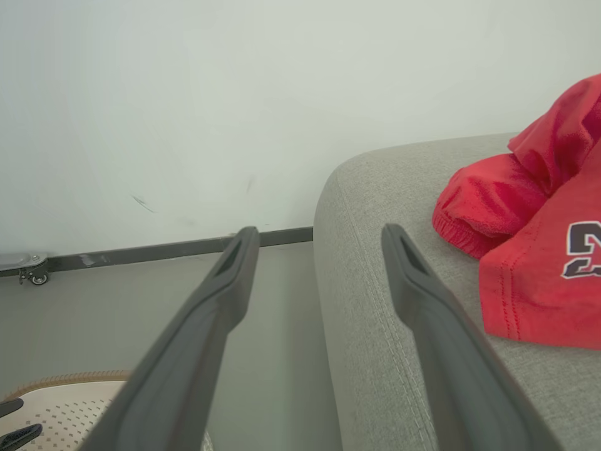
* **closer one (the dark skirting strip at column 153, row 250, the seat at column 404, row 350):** the seat
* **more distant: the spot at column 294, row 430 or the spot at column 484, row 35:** the spot at column 484, row 35
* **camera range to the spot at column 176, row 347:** 6.8 cm
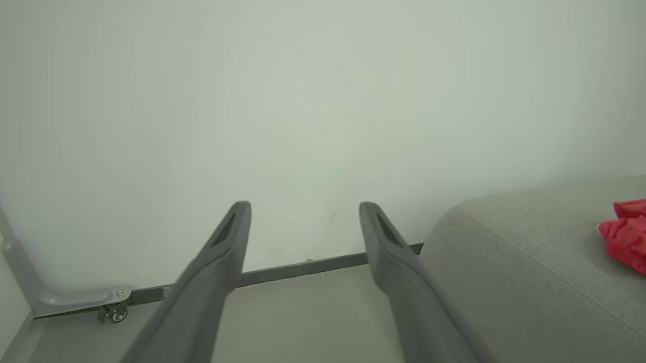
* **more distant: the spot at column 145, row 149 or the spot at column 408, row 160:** the spot at column 408, row 160
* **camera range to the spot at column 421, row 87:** 71.8 cm
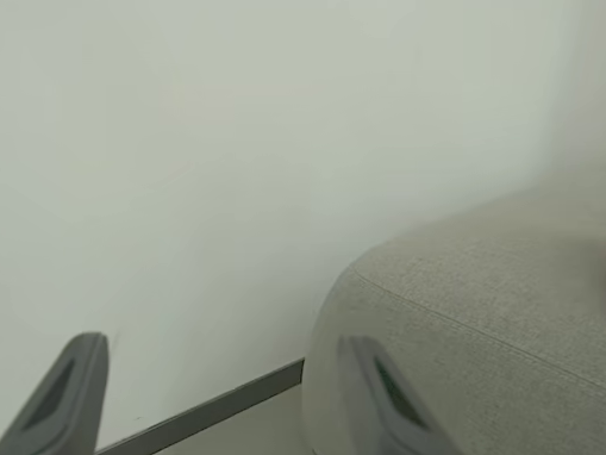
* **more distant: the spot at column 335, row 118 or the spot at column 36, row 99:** the spot at column 335, row 118
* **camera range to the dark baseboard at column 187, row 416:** 83.8 cm
